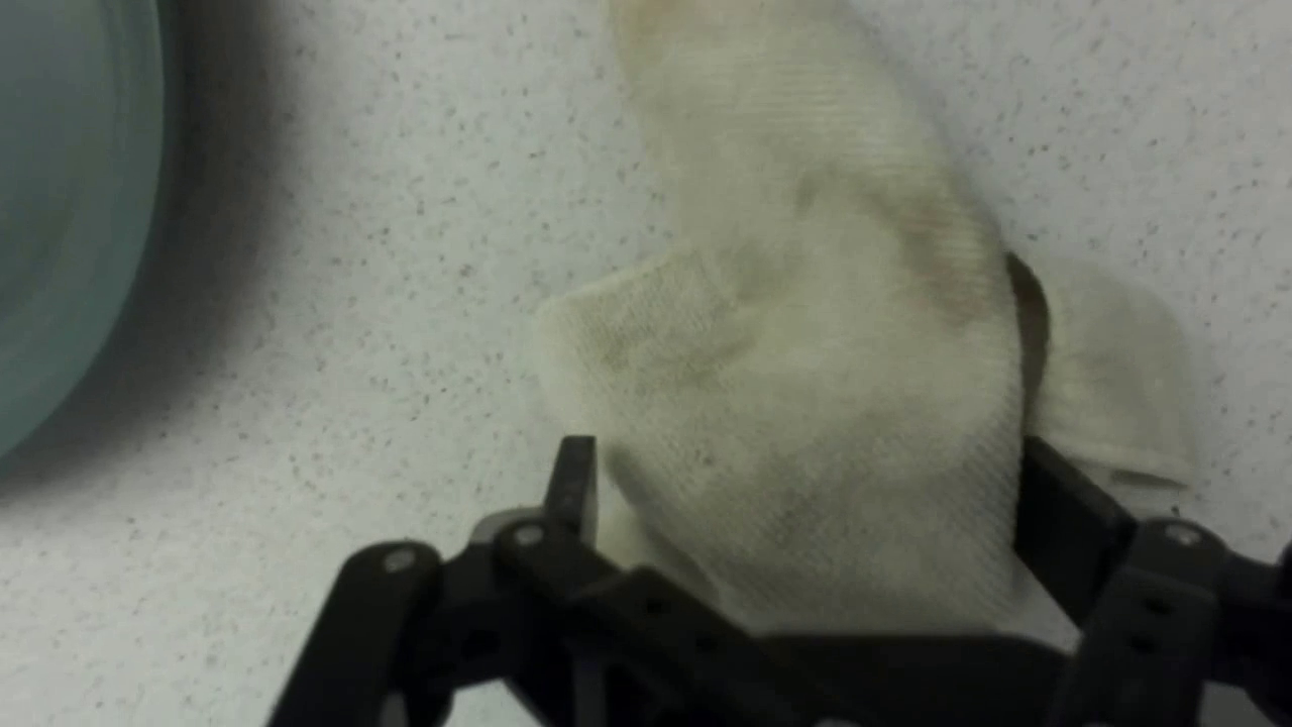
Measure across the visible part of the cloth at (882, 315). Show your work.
True span ≈ 16.4 cm
Edge pixels: (539, 315), (1174, 315)
Span in pixels = 1174 - 539 = 635 px
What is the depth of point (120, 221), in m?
0.19
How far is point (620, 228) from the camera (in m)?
0.20
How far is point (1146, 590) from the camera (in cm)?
9.4
